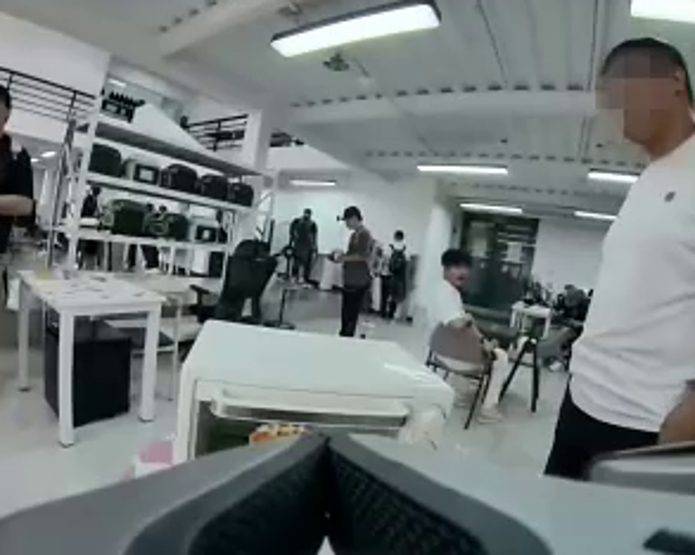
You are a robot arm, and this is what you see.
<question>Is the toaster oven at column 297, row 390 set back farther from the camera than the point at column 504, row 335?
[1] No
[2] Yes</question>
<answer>1</answer>
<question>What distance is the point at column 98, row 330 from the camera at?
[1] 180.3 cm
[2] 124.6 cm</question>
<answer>1</answer>
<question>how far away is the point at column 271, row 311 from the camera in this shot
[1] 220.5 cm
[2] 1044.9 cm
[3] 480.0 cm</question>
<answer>3</answer>
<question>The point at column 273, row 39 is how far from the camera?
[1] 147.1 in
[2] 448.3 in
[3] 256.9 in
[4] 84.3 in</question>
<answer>4</answer>
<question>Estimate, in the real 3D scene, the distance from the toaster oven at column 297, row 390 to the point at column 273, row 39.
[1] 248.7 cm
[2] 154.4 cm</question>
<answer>1</answer>
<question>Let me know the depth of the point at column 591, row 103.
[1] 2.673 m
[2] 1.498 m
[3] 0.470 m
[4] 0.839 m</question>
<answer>1</answer>
